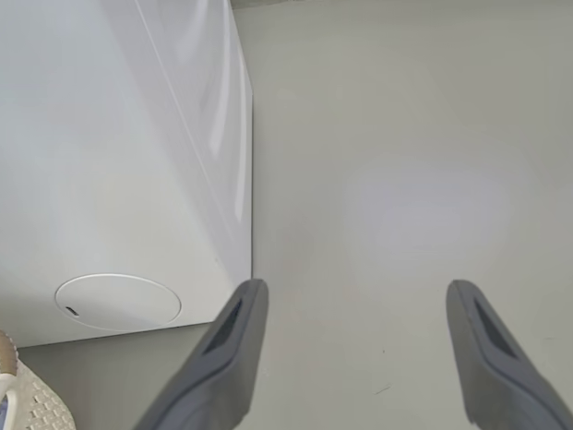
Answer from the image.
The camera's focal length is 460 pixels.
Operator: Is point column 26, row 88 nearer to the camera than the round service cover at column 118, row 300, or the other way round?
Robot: point column 26, row 88
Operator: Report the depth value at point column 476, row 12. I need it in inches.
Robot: 32.3
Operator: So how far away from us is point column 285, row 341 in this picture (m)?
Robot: 0.481
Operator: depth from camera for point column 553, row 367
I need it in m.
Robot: 0.410
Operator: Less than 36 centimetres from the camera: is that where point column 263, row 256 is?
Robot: no
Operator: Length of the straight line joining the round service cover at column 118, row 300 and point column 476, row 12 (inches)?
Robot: 31.1
